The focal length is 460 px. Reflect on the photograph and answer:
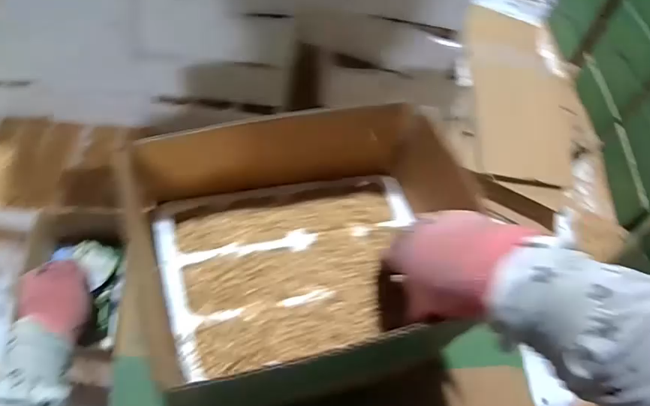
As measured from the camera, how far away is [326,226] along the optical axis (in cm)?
43.2

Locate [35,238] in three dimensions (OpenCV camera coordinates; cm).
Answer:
(-36.3, 3.7, 49.7)

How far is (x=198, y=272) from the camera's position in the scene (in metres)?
0.376

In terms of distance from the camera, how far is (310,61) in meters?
0.588

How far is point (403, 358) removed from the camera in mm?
391

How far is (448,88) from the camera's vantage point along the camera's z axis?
577 mm

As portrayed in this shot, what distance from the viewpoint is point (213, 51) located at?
21.01 inches

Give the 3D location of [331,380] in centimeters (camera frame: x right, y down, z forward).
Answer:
(0.5, 15.4, 38.1)

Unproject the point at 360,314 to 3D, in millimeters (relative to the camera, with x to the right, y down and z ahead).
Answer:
(29, 92, 376)

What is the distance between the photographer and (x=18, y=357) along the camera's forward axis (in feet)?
1.060

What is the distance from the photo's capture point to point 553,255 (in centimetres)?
22.5

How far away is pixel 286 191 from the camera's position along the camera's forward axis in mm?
442

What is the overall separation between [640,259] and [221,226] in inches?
21.64
